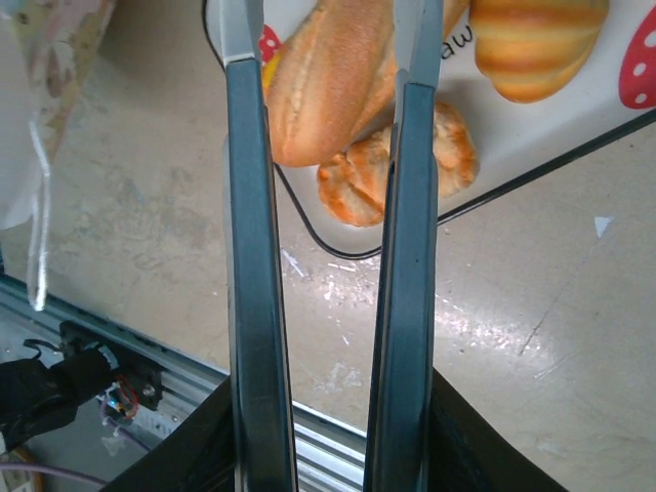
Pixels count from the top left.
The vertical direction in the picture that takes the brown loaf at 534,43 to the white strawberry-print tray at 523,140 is down.
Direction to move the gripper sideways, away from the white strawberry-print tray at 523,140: left.
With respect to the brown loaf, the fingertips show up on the left side of the frame.
